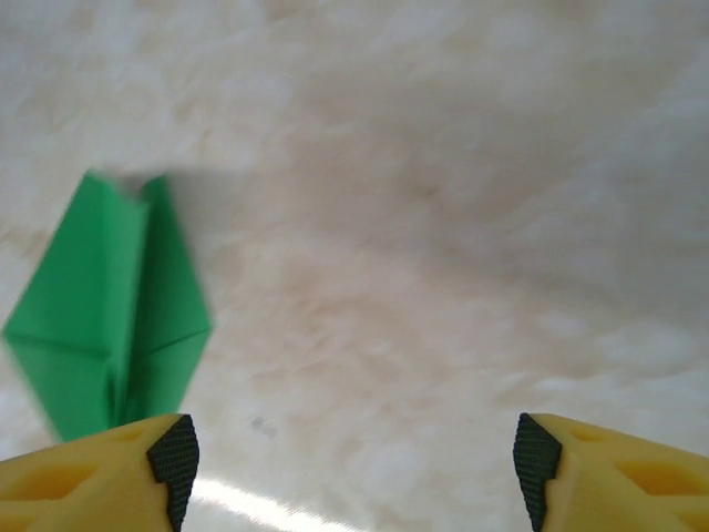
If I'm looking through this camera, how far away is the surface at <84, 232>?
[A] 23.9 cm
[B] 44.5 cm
[A] 23.9 cm
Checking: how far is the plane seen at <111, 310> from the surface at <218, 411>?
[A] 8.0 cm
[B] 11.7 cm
[A] 8.0 cm
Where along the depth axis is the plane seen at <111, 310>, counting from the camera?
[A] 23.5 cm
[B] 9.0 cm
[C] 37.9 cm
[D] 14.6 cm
[A] 23.5 cm
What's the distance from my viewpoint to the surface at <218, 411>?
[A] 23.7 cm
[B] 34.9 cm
[A] 23.7 cm
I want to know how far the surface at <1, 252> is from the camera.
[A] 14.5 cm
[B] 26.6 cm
[B] 26.6 cm
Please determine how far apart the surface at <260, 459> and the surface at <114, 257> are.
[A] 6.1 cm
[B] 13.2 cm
[B] 13.2 cm
